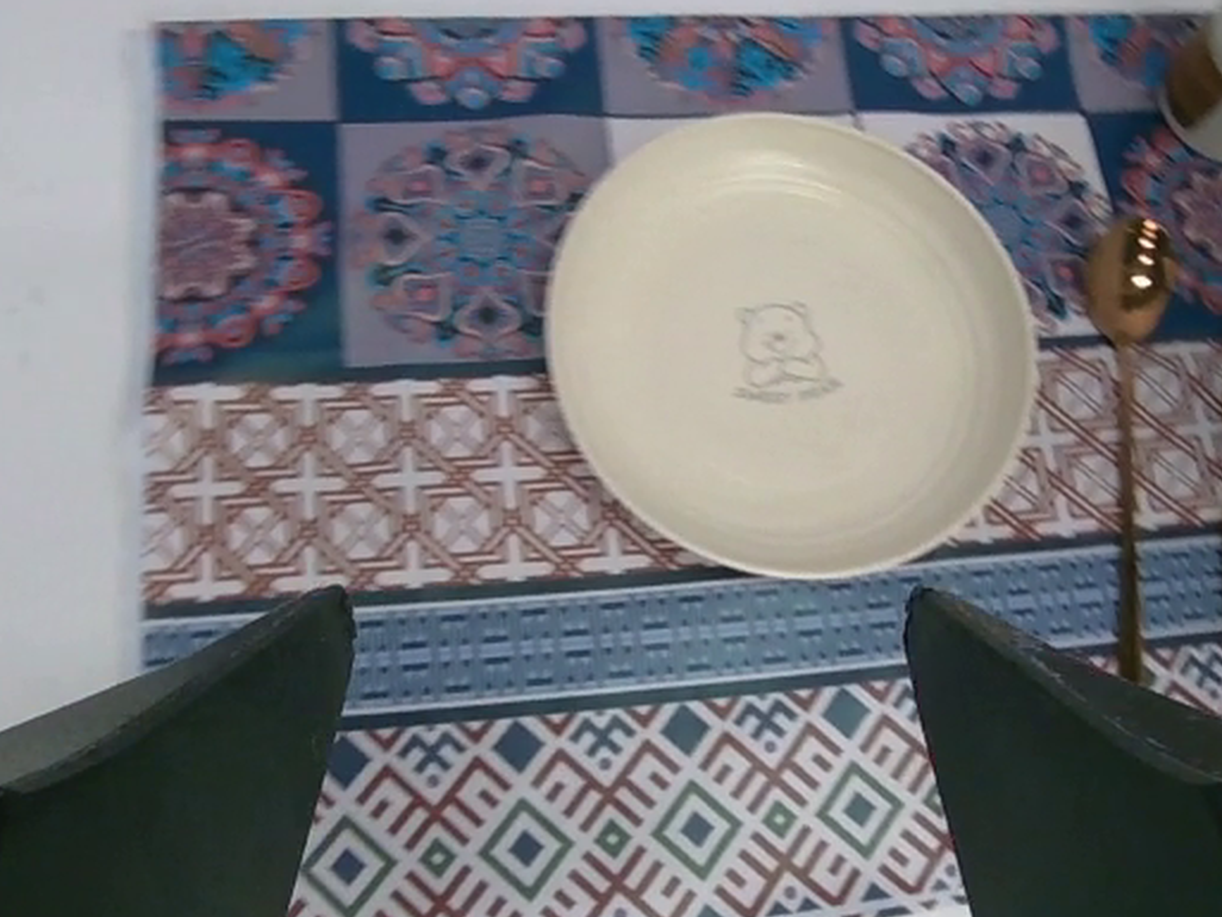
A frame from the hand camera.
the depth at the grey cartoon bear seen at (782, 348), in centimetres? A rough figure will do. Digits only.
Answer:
39
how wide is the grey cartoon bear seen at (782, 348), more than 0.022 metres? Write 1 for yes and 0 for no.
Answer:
1
